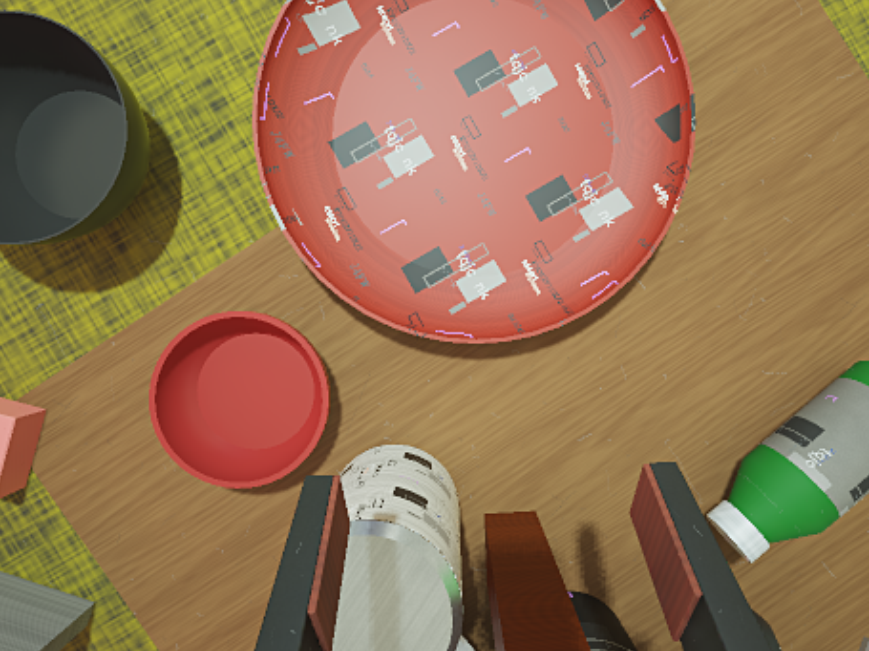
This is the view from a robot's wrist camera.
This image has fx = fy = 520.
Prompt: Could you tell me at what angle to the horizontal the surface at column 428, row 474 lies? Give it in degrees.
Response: 90

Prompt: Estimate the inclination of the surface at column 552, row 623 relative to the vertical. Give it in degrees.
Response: 0

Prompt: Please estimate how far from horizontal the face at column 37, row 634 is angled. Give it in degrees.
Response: 90

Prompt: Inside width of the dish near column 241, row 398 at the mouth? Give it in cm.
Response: 9

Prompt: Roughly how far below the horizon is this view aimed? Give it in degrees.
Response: 86

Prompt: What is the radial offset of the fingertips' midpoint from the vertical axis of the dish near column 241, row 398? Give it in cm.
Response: 12

